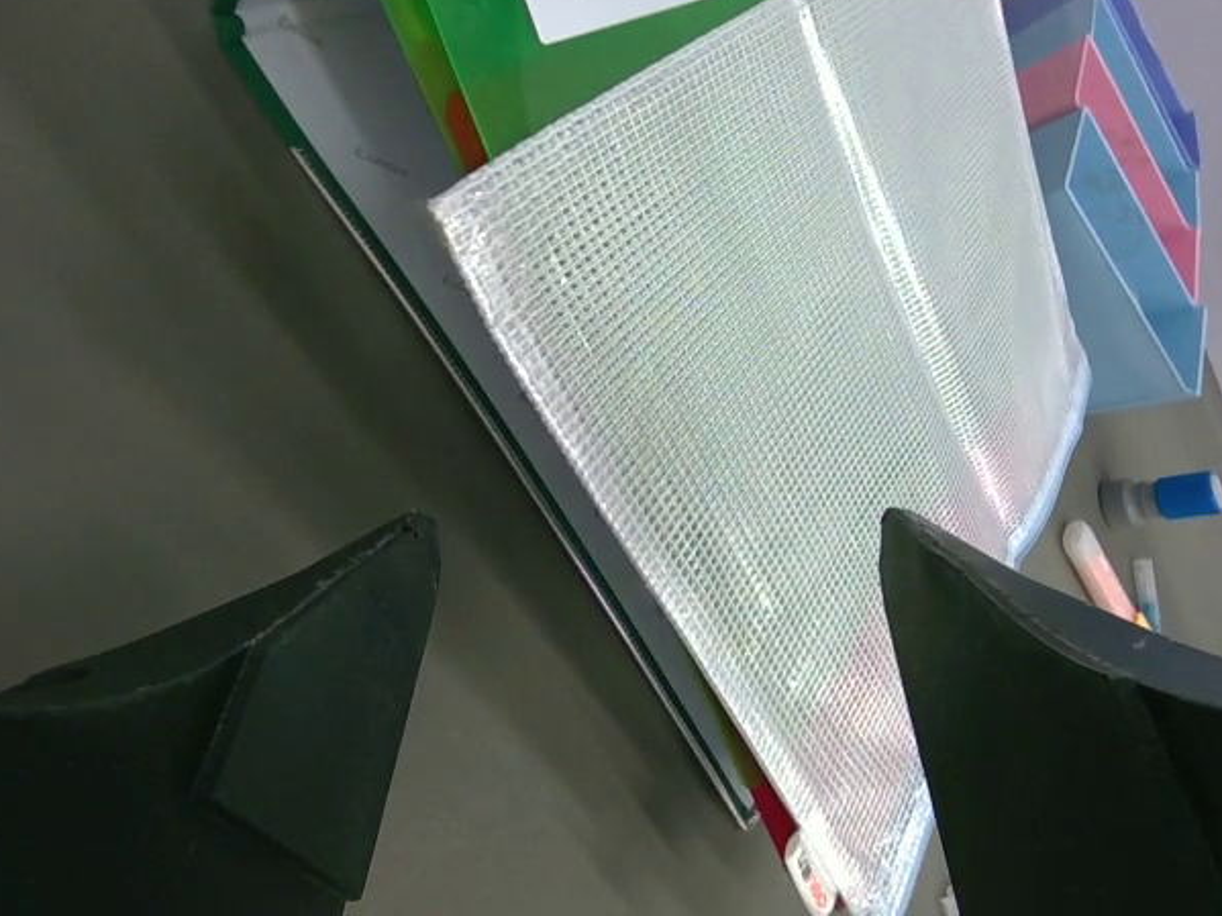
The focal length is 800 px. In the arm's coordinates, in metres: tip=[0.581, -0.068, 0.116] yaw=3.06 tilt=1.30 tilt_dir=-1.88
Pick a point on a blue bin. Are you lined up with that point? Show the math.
Blue bin: pixel (1139, 323)
Spot straight below the gripper: (458, 585)
Error right in the picture ≈ 0.371 m
Error up in the picture ≈ 0.173 m
Picture right, in the arm's axes = (cos(yaw), sin(yaw)) = (cos(3.06), sin(3.06)) = (-0.997, 0.082)
Picture up, in the arm's axes = (-sin(yaw), cos(yaw)) = (-0.082, -0.997)
Move = error right × picture right + error up × picture up = 0.371 × (-0.997, 0.082) + 0.173 × (-0.082, -0.997) = (-0.384, -0.142) m
Goal = tip + move = (0.581, -0.068) + (-0.384, -0.142) = (0.197, -0.210) m
Distance to move = √((-0.384)² + (-0.142)²) = 0.409 m
Lined up (within 0.02 m)? 0.409 ≥ 0.02, so no
